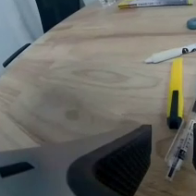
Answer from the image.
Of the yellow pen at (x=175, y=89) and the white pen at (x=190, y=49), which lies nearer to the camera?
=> The yellow pen
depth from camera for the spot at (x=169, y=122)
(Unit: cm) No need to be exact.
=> 12 cm
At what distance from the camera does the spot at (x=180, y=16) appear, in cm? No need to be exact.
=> 23 cm
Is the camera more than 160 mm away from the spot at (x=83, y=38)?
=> Yes
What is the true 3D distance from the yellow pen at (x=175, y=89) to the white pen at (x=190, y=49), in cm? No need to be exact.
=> 8 cm
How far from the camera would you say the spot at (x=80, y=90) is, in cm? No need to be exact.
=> 22 cm
